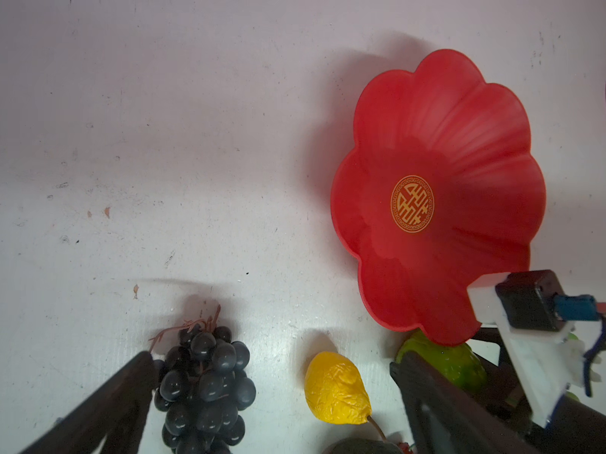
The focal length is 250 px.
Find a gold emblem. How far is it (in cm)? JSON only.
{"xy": [411, 199], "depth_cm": 28.4}
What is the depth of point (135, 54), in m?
0.206
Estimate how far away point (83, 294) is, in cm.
19.9
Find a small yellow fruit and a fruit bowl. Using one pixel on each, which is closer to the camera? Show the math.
Small yellow fruit: pixel (338, 401), depth ≈ 21.3 cm
Fruit bowl: pixel (437, 197), depth ≈ 29.4 cm
Depths: 21.3 < 29.4
Answer: small yellow fruit
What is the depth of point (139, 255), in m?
0.210
